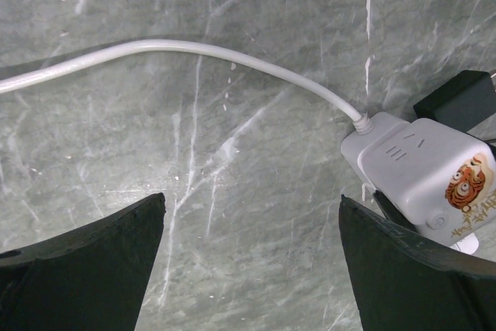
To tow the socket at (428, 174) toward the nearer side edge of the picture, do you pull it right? yes
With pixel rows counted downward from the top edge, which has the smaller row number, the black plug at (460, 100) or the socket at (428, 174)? the black plug
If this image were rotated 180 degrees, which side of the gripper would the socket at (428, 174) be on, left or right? left
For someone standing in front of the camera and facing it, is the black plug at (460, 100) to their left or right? left
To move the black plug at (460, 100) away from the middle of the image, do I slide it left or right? right
